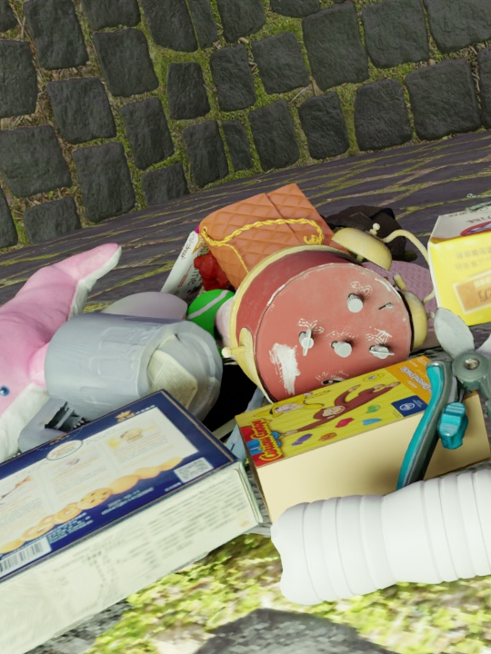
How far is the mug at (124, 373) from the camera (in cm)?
59.7
